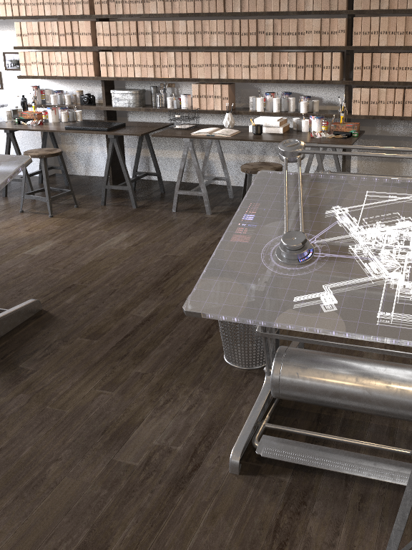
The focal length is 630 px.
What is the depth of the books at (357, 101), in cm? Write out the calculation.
Edge pixels: (357, 87), (355, 115)
Physical size ≈ 23.4 cm
Size in pixels = √((357 − 355)² + (115 − 87)²) = 28 px
Depth = focal length × physical size / size in pixels = 630 × 23.4 / 28 = 526.5 cm
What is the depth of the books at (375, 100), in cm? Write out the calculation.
Edge pixels: (375, 88), (373, 115)
Physical size ≈ 23.1 cm
Size in pixels = √((375 − 373)² + (115 − 88)²) = 27 px
Depth = focal length × physical size / size in pixels = 630 × 23.1 / 27 = 539.0 cm
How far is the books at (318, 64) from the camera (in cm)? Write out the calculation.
Edge pixels: (318, 52), (318, 80)
Physical size ≈ 24.0 cm
Size in pixels = 80 − 52 = 28 px
Depth = focal length × physical size / size in pixels = 630 × 24.0 / 28 = 540.0 cm
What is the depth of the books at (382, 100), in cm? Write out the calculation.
Edge pixels: (382, 88), (381, 116)
Physical size ≈ 23.4 cm
Size in pixels = √((382 − 381)² + (116 − 88)²) = 28 px
Depth = focal length × physical size / size in pixels = 630 × 23.4 / 28 = 526.5 cm
